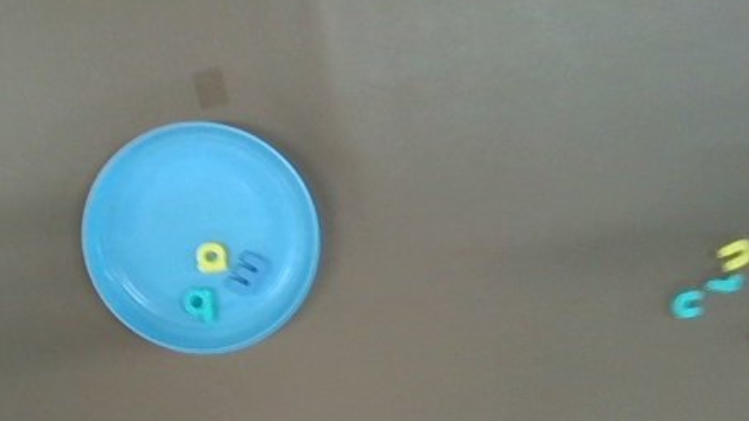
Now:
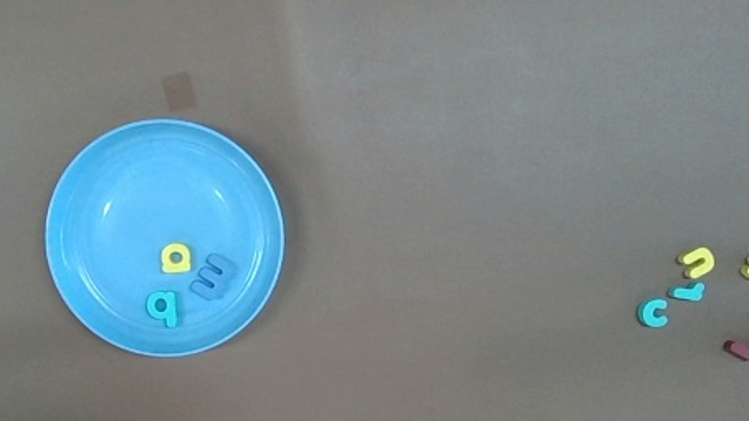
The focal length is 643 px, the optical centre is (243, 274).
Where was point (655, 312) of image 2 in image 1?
[688, 303]
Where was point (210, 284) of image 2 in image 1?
[245, 281]
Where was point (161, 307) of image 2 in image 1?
[197, 304]
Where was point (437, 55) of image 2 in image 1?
[479, 45]
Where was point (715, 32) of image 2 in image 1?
out of view
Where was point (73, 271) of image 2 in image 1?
[110, 272]
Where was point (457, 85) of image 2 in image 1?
[498, 76]
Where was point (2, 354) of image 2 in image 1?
[43, 348]
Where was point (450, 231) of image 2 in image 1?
[485, 226]
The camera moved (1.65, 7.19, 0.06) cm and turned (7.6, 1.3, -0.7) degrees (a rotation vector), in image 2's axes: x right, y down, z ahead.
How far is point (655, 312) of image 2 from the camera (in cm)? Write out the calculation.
In image 1: (688, 303)
Lens distortion: small
With the camera's turn undone = (688, 303) rotated by (-7.6, -1.3, 0.7) degrees = (672, 394)
Shift in y = 394 − 312 = 82 px
Pixels from centre = 394 − 274 = 120 px
Depth = (focal length × move down − pixels from centre × move ahead) ÷ shift = (643 × 7.19 − 120 × 0.06) ÷ 82 = (4623.17 − 7.2) ÷ 82 = 4615.97 ÷ 82 = 56.3 cm
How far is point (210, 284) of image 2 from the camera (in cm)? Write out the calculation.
In image 1: (245, 281)
Lens distortion: small
With the camera's turn undone = (245, 281) rotated by (-7.6, -1.3, 0.7) degrees = (230, 367)
Shift in y = 367 − 284 = 83 px
Pixels from centre = 367 − 274 = 93 px
Depth = (focal length × move down − pixels from centre × move ahead) ÷ shift = (643 × 7.19 − 93 × 0.06) ÷ 83 = (4623.17 − 5.58) ÷ 83 = 4617.59 ÷ 83 = 55.6 cm
